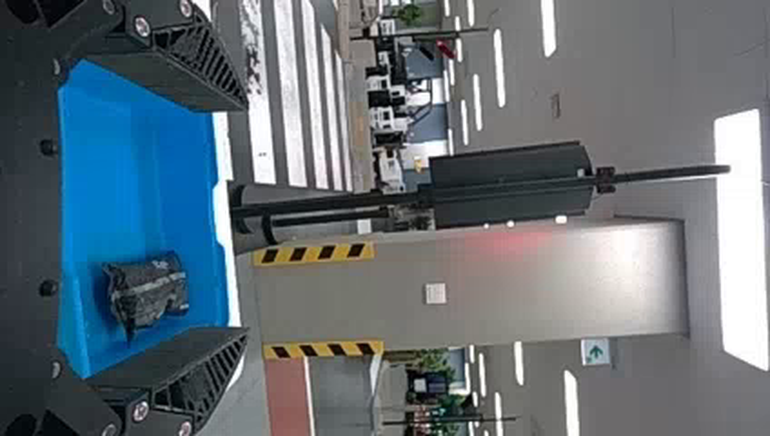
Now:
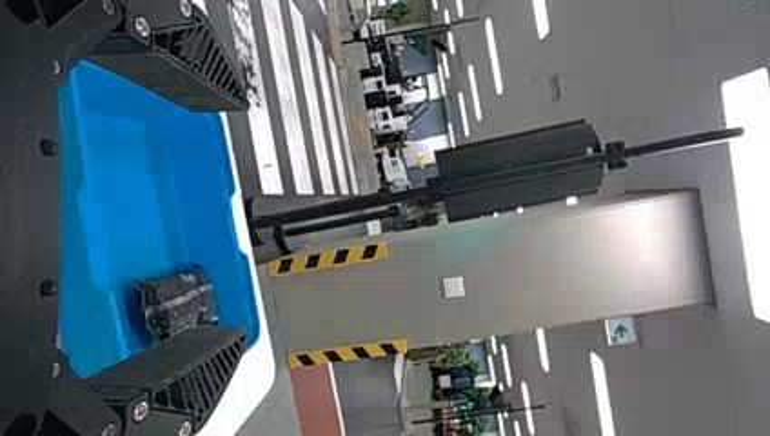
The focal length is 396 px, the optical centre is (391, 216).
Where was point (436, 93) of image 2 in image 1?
[440, 98]
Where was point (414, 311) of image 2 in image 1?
[394, 314]
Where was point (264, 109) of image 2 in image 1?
[264, 98]
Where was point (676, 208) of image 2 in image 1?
[660, 236]
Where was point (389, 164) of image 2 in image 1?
[386, 164]
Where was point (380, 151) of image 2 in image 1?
[378, 150]
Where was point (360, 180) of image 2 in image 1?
[355, 177]
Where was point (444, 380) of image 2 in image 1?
[419, 384]
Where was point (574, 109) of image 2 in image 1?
[571, 130]
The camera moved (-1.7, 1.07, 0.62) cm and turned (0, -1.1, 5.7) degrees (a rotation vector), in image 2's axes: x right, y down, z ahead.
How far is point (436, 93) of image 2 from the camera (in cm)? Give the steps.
Match in image 1: (440, 98)
Lens distortion: small
Corrected for the turn = (440, 98) rotated by (0, 1.1, -5.7) degrees = (436, 93)
Parallax in x = 436 - 436 = 0 px, too small to triangulate
Depth by eye ≈ 1042.1 cm
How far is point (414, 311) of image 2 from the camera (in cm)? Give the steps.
Match in image 1: (394, 314)
Lens distortion: small
Corrected for the turn = (394, 314) rotated by (0, 1.1, -5.7) degrees = (411, 313)
Parallax in x = 411 - 414 = -3 px, too small to triangulate
Depth by eye ≈ 251.6 cm
